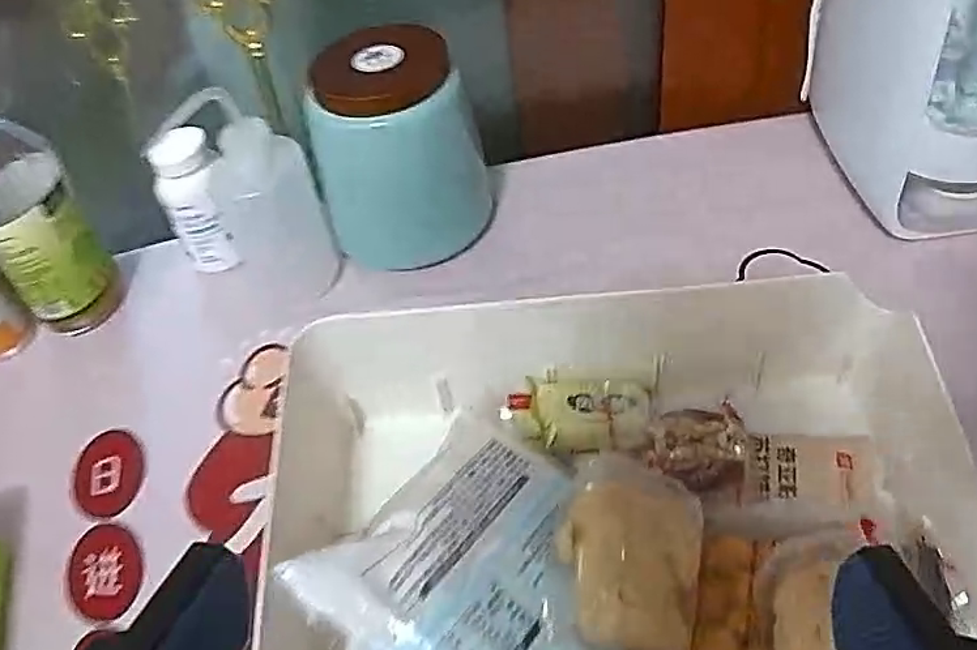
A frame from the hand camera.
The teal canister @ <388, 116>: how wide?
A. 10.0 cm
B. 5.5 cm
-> A
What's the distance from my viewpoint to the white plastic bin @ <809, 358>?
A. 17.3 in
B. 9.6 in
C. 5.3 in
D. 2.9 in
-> A
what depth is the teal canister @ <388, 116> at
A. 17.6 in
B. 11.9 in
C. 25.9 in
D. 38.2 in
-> A
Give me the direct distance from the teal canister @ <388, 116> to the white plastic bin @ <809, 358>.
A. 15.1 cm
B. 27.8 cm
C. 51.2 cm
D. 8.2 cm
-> B
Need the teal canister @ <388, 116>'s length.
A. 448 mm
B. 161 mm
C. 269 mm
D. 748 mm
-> B
